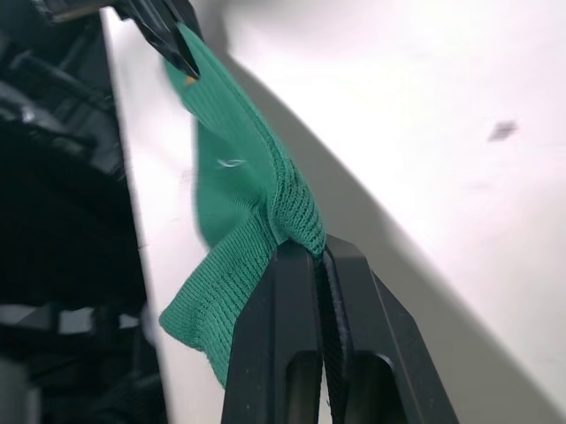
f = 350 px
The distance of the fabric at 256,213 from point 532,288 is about 0.081 meters.
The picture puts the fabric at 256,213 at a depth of 0.114 meters.
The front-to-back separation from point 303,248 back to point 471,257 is 0.022 meters.
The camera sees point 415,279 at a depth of 0.105 meters.
